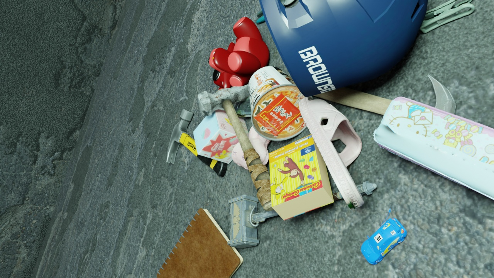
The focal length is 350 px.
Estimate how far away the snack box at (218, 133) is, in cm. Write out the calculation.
Edge pixels: (220, 110), (220, 161)
Physical size ≈ 12.2 cm
Apparent size = 161 - 110 = 51 px
Distance from the camera = focal length × physical size / apparent size = 350 × 12.2 / 51 = 83.7 cm
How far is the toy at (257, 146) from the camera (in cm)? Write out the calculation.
Edge pixels: (267, 139), (244, 168)
Physical size ≈ 8.1 cm
Apparent size = √((267 - 244)² + (168 - 139)²) = 37 px
Distance from the camera = focal length × physical size / apparent size = 350 × 8.1 / 37 = 76.6 cm
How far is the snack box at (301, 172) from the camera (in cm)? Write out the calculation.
Edge pixels: (284, 146), (307, 211)
Physical size ≈ 11.9 cm
Apparent size = √((307 - 284)² + (211 - 146)²) = 69 px
Distance from the camera = focal length × physical size / apparent size = 350 × 11.9 / 69 = 60.4 cm
